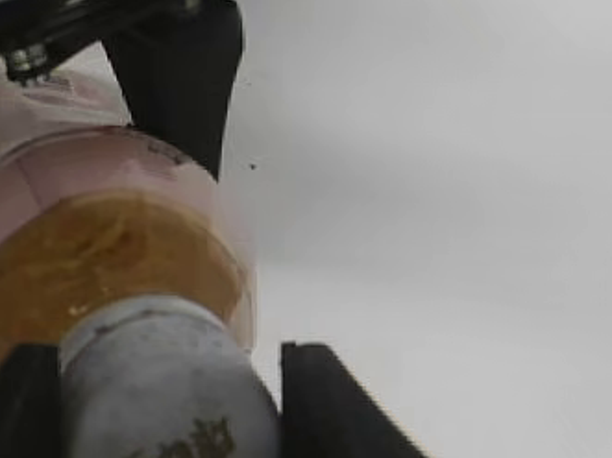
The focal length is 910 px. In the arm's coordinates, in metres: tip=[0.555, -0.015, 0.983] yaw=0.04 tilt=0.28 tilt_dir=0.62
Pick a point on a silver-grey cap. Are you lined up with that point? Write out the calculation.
Silver-grey cap: at (169, 451)
Where the gripper would land: (174, 415)
Gap right in the image ≈ -0.006 m
Gap up in the image ≈ 0.004 m
Image right, in the arm's axes = (cos(yaw), sin(yaw)) = (cos(0.04), sin(0.04)) = (0.999, 0.040)
Image up, in the arm's axes = (-sin(yaw), cos(yaw)) = (-0.040, 0.999)
Move = gap right × image right + gap up × image up = -0.006 × (0.999, 0.040) + 0.004 × (-0.040, 0.999) = (-0.006, 0.004) m
New position = tip + move = (0.555, -0.015) + (-0.006, 0.004) = (0.549, -0.011) m
Distance to move = √((-0.006)² + 0.004²) = 0.007 m
Lined up (within 0.02 m)? 0.007 < 0.02, so yes
